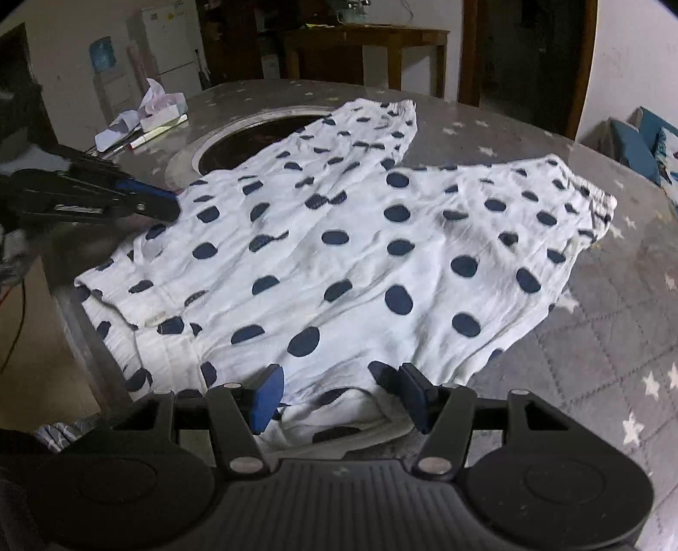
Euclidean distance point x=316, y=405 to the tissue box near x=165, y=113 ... 25.1in
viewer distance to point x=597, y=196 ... 11.2in
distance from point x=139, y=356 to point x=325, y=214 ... 7.0in
